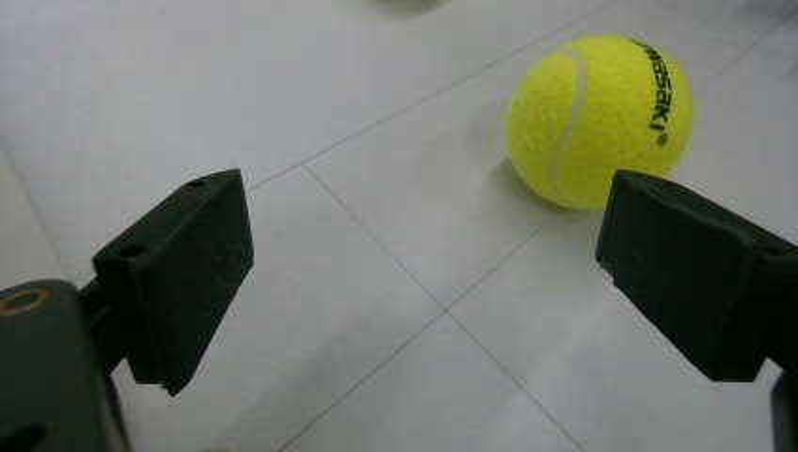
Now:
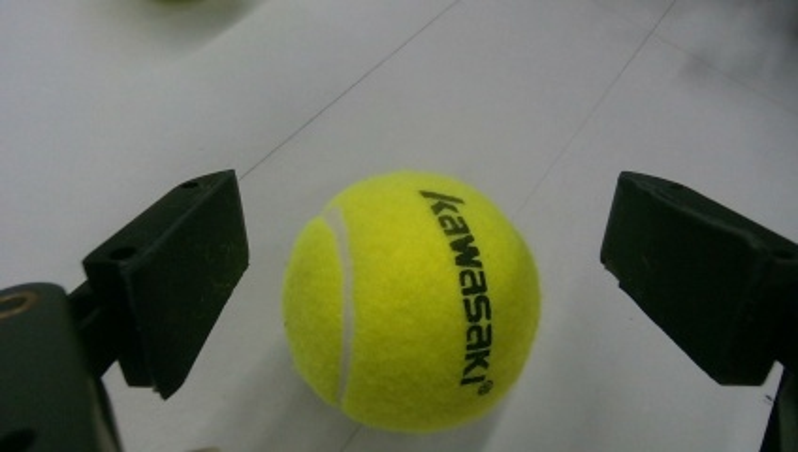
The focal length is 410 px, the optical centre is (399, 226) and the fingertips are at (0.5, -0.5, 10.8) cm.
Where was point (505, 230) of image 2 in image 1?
[683, 79]
